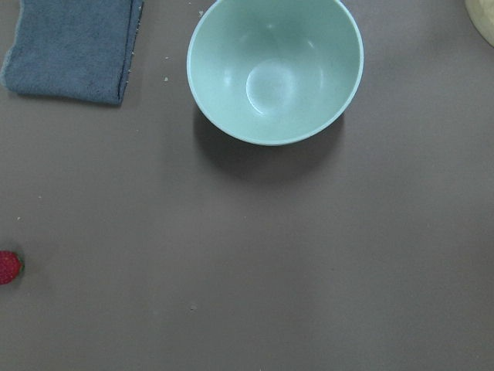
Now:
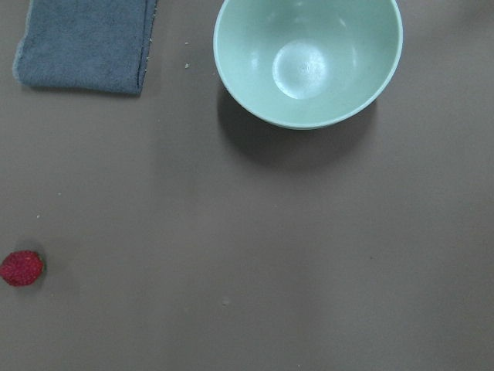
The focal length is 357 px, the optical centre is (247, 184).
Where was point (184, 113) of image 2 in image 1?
[161, 124]
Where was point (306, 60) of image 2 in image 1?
[277, 79]
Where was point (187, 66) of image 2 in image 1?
[166, 79]
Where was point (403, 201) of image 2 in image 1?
[364, 216]
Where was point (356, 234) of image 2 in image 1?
[318, 246]
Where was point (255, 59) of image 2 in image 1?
[228, 77]
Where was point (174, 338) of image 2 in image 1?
[142, 339]
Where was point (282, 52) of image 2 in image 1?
[255, 70]
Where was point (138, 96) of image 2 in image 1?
[119, 106]
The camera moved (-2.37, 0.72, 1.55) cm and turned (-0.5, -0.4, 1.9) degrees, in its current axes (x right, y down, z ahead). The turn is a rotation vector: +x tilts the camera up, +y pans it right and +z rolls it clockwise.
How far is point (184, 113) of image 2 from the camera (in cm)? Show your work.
Match in image 1: (161, 124)
Lens distortion: small
With the camera's turn undone = (161, 124) rotated by (0.5, 0.4, -1.9) degrees = (162, 124)
Disparity in x = 162 - 184 = -22 px
Pixels from centre = 162 - 247 = -85 px
Depth = (focal length × move right - pixels from centre × move ahead) / disparity = (357 × (-2.37) - (-85) × 1.55) / (-22) = (-846.09 - (-131.75)) / (-22) = -714.34 / (-22) = 32.5 cm
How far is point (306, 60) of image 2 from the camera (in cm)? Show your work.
Match in image 1: (277, 79)
Lens distortion: small
With the camera's turn undone = (277, 79) rotated by (0.5, 0.4, -1.9) degrees = (276, 75)
Disparity in x = 276 - 306 = -30 px
Pixels from centre = 276 - 247 = 29 px
Depth = (focal length × move right - pixels from centre × move ahead) / disparity = (357 × (-2.37) - 29 × 1.55) / (-30) = (-846.09 - 44.95) / (-30) = -891.04 / (-30) = 29.7 cm
